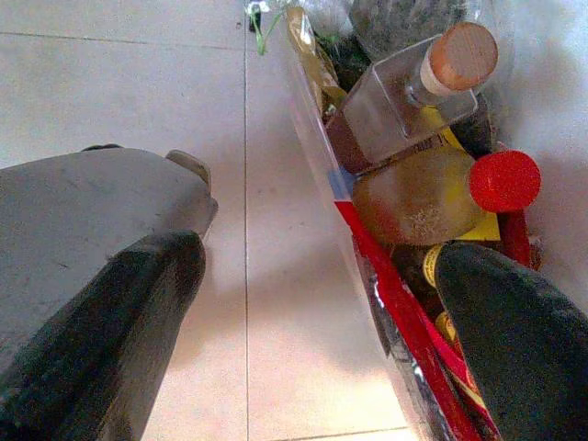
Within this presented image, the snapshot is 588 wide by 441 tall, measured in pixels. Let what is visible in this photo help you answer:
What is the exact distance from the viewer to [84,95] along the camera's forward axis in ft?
1.724

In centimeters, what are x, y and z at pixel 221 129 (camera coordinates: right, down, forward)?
(-10.7, -13.5, 55.7)

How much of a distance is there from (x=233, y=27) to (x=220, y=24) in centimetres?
2.1

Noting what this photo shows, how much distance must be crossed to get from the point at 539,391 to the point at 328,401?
0.561m

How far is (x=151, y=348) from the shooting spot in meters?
0.072

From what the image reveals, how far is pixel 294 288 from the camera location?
0.565m

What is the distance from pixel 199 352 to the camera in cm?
53.8

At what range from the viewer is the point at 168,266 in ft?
0.258

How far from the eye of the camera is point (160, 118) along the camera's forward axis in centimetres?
54.3

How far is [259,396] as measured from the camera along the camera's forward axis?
1.815ft

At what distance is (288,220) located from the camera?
56.5cm

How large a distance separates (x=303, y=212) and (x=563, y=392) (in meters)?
0.508

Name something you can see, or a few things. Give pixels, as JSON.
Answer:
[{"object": "red-capped bottle", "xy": [433, 194]}, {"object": "cork-topped bottle", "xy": [404, 93]}]

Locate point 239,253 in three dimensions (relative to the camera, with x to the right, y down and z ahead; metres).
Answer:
(-0.080, 0.052, 0.553)

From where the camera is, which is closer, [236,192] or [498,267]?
[498,267]

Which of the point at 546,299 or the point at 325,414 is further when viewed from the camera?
the point at 325,414
